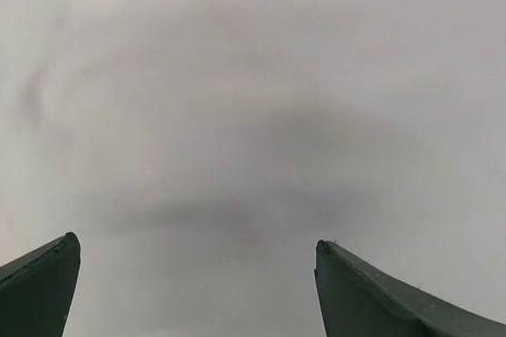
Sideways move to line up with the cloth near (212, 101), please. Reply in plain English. Probably 0.5 cm to the right.
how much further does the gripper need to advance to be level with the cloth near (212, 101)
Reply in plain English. 9.8 cm.
